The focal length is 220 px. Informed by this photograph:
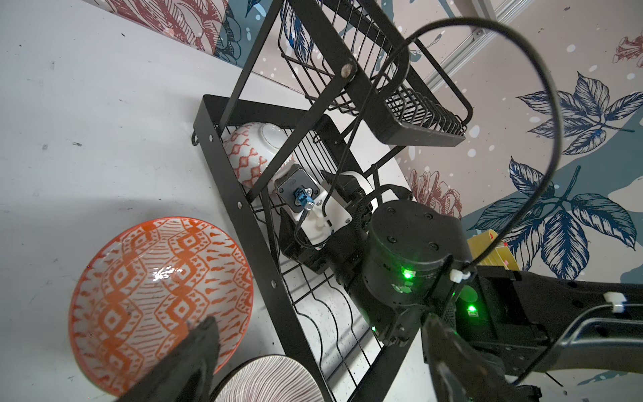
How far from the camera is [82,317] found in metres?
0.135

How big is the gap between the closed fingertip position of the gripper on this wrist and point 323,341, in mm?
258

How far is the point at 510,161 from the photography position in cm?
63.0

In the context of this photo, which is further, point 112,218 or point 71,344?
point 112,218

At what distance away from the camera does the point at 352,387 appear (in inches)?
11.90

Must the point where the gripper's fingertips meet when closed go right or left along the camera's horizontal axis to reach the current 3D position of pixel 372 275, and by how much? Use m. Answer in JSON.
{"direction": "right", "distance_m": 0.044}

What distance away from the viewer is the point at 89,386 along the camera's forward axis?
0.177 metres

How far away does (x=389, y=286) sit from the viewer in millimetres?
175

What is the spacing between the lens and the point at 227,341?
18.4 centimetres

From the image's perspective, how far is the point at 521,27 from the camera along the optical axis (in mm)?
618

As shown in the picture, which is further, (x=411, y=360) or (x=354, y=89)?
(x=411, y=360)

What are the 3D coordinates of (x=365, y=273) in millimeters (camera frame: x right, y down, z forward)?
(40, 64, 201)

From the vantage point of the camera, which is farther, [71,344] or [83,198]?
[83,198]

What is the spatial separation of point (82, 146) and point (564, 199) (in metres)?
0.913

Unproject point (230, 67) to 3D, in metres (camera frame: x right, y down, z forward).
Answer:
(-0.194, -0.258, 0.486)

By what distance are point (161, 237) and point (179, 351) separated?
0.148 m

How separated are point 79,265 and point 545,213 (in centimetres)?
87.6

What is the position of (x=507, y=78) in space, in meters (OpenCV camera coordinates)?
(0.530, -0.310, 0.638)

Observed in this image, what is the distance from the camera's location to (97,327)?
0.153m

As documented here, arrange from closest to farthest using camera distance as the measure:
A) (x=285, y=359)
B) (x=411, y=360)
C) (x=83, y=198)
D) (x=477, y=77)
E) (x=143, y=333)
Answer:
(x=143, y=333), (x=285, y=359), (x=83, y=198), (x=411, y=360), (x=477, y=77)

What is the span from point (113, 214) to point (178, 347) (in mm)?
239

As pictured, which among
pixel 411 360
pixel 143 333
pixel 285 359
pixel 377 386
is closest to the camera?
pixel 143 333

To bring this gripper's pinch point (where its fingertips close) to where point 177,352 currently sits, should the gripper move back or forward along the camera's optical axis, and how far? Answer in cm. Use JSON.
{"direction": "back", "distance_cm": 2.2}

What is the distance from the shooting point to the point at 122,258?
170 mm

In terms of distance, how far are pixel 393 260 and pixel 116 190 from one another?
0.972 ft

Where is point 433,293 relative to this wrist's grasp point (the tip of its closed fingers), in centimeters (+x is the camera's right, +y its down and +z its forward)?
(8.9, 2.1, 8.3)
